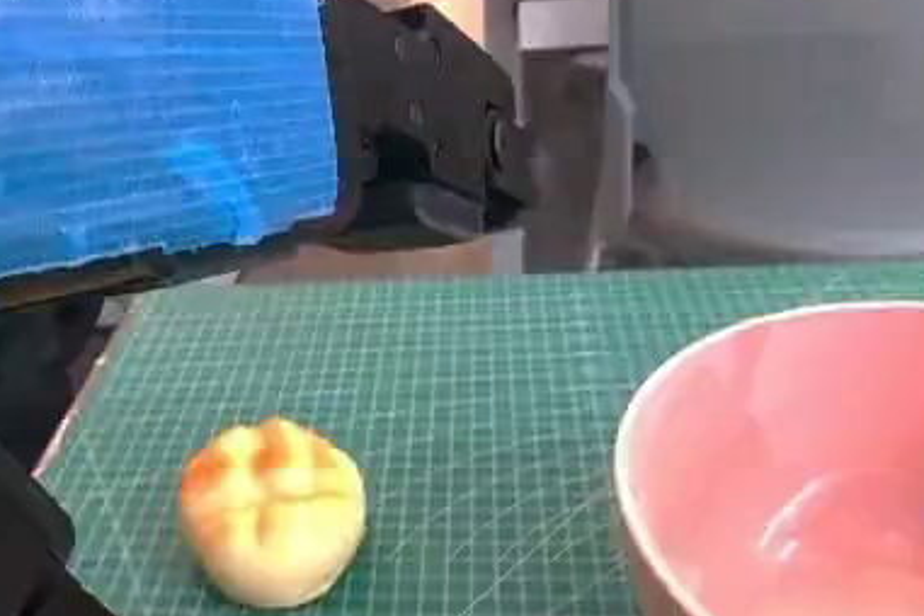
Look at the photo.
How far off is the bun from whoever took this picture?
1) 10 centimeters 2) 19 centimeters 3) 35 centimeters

3

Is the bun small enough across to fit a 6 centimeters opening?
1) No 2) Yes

1

